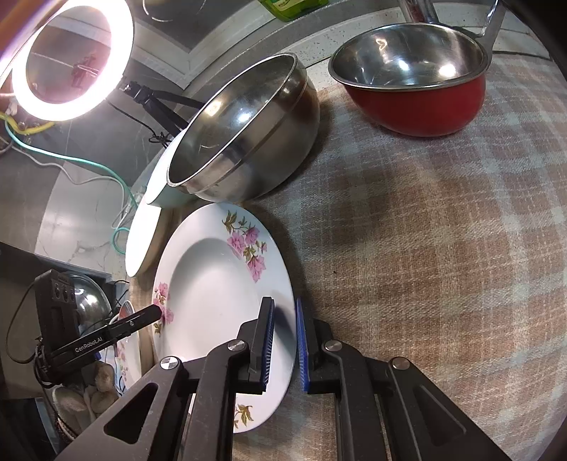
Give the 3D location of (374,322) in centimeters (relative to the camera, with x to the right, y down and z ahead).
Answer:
(5.2, 4.4, 11.4)

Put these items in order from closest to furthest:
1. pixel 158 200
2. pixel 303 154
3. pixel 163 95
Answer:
pixel 303 154, pixel 158 200, pixel 163 95

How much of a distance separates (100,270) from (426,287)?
0.713 meters

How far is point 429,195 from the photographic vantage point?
10.9 centimetres

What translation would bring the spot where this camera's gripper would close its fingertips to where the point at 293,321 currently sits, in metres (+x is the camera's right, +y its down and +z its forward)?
(0.003, 0.004, -0.014)

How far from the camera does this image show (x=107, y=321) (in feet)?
1.611

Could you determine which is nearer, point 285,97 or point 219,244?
point 285,97

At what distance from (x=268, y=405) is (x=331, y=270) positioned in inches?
3.81

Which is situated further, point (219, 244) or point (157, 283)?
point (157, 283)

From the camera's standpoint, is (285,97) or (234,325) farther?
(234,325)

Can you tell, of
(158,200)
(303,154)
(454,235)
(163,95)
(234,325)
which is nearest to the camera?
(454,235)

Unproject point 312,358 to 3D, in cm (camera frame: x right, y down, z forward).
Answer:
(1.0, 4.1, 7.3)

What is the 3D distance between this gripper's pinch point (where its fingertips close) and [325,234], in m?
0.054

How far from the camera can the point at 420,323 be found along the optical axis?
0.099 metres

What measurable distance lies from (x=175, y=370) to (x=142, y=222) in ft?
1.330

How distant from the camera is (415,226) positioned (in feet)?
0.367

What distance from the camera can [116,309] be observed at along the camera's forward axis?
1.628 ft

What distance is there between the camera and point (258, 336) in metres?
0.085

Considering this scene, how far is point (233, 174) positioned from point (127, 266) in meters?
0.339

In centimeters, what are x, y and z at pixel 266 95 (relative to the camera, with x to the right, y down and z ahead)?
(-1.7, -13.9, 16.6)

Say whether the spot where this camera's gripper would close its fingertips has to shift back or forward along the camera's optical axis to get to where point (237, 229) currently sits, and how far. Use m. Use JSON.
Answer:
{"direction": "forward", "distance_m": 0.033}

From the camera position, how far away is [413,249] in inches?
4.34

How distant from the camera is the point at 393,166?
127 millimetres

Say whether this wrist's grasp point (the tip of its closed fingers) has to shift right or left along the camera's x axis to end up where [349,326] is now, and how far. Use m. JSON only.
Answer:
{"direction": "right", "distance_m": 0.038}

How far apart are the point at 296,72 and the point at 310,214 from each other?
99 millimetres

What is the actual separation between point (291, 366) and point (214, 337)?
97 millimetres

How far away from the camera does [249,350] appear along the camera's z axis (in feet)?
0.251
